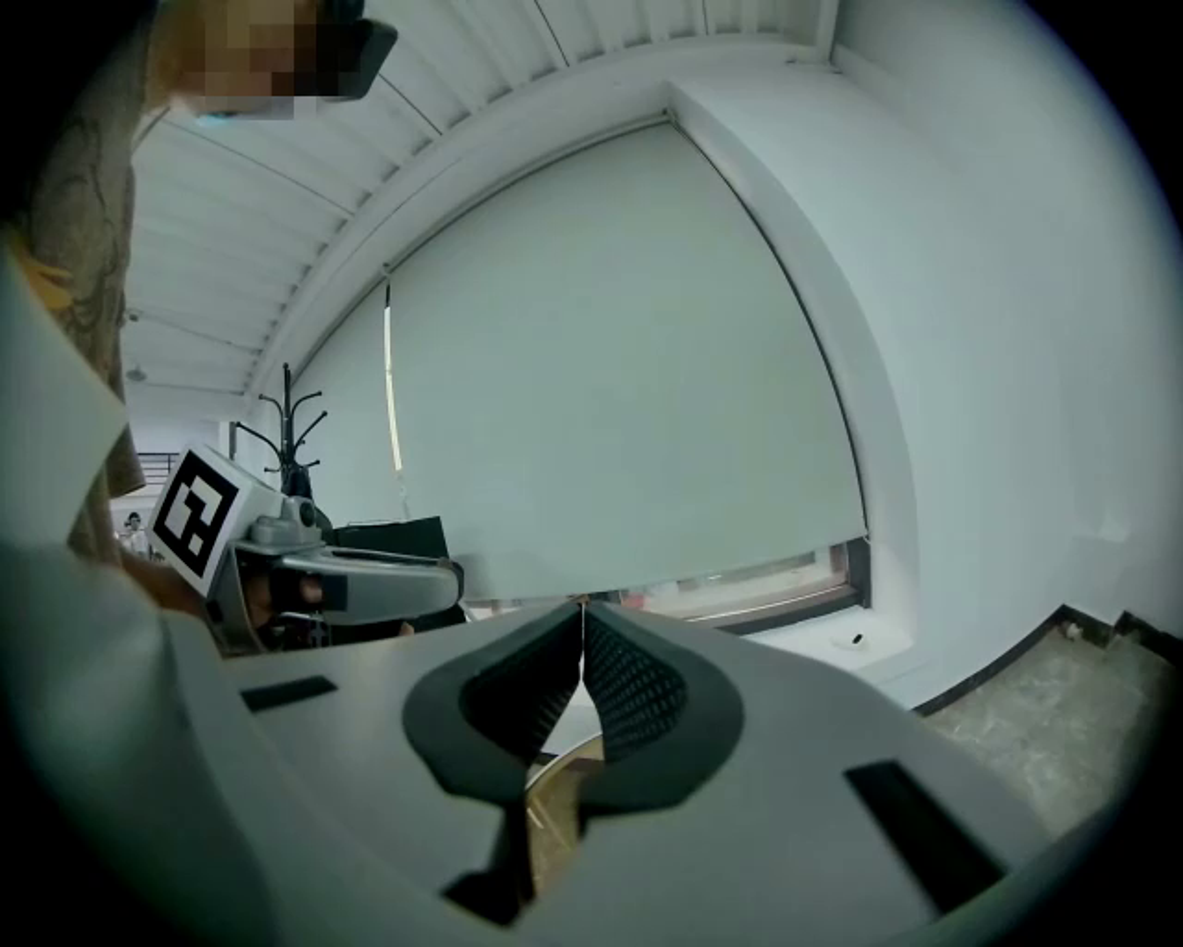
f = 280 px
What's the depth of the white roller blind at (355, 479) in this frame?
~131.8 cm
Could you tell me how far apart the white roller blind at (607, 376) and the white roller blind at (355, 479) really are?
~150.5 cm
